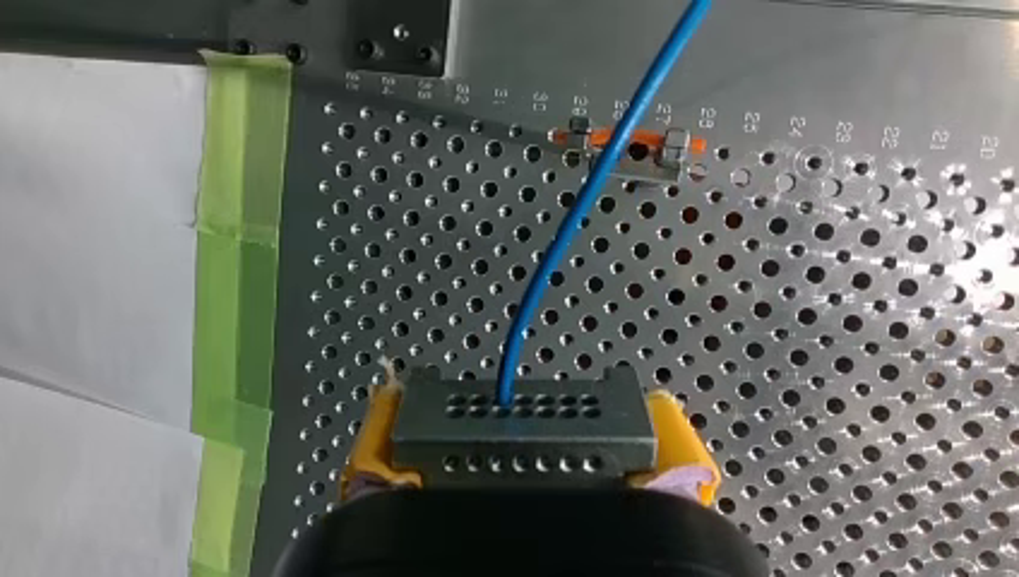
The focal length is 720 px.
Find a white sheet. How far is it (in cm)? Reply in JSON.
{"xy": [99, 119], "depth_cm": 41.5}
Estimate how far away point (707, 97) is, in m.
0.338
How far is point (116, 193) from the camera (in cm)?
42.0
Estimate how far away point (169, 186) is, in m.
0.411
